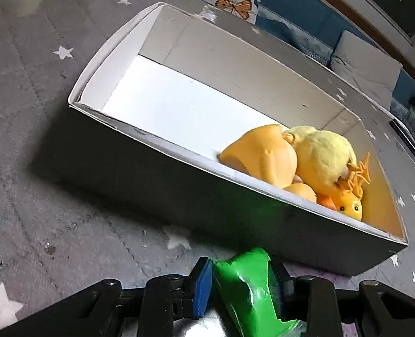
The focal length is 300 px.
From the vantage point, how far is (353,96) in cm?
63.7

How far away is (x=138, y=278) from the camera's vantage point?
0.170 meters

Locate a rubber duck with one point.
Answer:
[301,161]

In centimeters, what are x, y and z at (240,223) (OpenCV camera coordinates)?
(2.1, 3.6, 19.0)

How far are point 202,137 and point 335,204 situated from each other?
0.135m

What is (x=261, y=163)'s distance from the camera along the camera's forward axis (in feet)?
0.712

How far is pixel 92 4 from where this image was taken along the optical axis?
34.3 centimetres

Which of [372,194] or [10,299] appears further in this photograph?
[372,194]

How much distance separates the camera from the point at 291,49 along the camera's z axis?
60.9 cm

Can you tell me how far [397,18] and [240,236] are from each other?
3.258 metres

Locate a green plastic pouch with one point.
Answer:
(252, 295)

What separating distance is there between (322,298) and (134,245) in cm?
13.3

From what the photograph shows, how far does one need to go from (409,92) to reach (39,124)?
2719mm

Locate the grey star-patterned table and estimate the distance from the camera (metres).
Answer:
[2, 137], 0.179 metres

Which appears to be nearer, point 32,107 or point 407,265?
point 32,107

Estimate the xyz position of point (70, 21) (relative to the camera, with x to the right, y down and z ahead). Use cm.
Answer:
(-17.1, -18.1, 29.7)

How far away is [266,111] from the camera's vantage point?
13.60 inches

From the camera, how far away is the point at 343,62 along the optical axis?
183.4 centimetres

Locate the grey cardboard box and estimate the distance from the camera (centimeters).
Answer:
(167,169), 15.5 centimeters

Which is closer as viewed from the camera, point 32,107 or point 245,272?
point 245,272

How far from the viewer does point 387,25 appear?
2.239 m
